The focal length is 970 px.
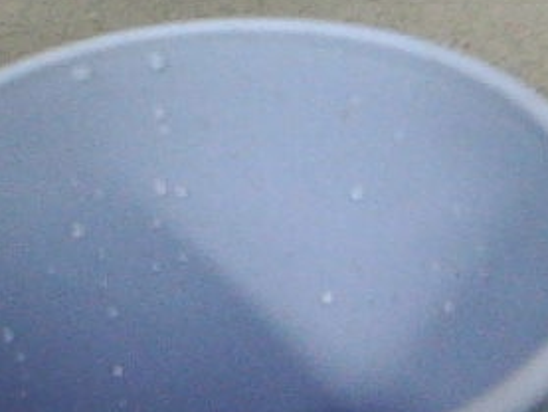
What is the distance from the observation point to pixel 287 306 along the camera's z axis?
136 mm

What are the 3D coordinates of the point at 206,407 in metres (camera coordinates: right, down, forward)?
(-0.010, 0.030, 0.144)

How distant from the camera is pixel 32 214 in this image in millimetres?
118

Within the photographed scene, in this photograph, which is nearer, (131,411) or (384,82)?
(384,82)

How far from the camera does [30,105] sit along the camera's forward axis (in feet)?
0.377

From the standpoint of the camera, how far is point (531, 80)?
0.345 meters

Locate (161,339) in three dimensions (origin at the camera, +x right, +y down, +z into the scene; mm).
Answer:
(-16, 19, 136)

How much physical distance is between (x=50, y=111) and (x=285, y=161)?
0.030 m

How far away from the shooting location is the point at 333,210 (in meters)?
0.127

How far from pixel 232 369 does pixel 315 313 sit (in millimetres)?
16

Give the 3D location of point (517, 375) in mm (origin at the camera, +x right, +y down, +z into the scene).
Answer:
(19, 13, 76)

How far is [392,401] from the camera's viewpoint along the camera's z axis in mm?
133

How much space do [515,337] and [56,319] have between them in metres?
0.057

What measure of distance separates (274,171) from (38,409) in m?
0.043

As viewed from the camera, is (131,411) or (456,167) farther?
(131,411)

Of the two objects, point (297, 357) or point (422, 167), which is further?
point (297, 357)

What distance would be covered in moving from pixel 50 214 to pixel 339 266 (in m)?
0.039

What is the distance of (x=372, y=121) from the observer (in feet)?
0.394

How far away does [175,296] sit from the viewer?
0.441ft

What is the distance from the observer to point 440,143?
11.6 cm
